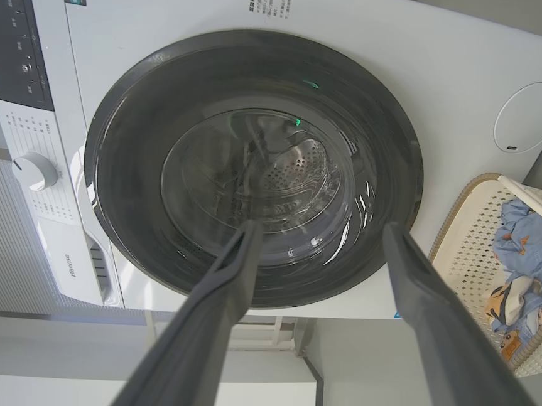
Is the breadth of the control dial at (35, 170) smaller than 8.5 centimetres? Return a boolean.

true

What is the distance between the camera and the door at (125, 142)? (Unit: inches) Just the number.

14.6

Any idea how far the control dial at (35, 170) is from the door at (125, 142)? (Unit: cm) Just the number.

16.0

